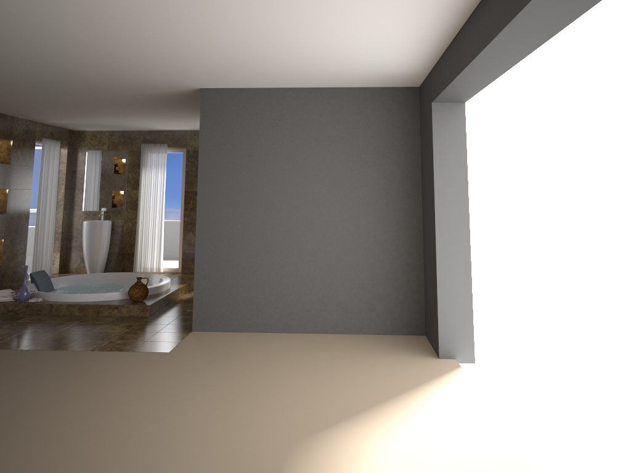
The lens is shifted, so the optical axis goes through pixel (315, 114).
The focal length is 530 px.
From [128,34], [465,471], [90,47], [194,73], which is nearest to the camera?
[465,471]

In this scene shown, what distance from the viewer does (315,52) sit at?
14.0 feet

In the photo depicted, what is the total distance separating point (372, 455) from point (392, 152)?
3.09 m

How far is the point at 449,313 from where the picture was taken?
456 cm

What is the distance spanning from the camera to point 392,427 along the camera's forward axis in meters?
3.17

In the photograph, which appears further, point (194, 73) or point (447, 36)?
point (194, 73)

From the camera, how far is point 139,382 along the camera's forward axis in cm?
392

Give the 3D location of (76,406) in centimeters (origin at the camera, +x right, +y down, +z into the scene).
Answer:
(-156, 191, 346)

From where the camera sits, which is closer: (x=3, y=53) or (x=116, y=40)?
(x=116, y=40)

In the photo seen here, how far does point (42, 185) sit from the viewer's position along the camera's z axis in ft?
28.2

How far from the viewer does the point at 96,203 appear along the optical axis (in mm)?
9453

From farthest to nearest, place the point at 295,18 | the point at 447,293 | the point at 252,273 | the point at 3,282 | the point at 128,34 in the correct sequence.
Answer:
1. the point at 3,282
2. the point at 252,273
3. the point at 447,293
4. the point at 128,34
5. the point at 295,18

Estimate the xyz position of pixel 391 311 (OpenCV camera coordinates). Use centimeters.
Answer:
(76, 197, 529)

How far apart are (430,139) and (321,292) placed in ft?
6.25

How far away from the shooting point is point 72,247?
9.36m

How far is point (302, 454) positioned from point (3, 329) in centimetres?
406

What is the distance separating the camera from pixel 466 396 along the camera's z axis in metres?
3.67

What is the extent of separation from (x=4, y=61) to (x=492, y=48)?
4.04m

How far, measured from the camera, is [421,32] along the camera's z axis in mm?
3746

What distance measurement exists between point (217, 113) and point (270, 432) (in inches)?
129

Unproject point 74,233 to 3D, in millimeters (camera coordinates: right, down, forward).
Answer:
(-4258, 2102, 9400)

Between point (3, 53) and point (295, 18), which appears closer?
point (295, 18)

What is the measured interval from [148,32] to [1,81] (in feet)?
8.65
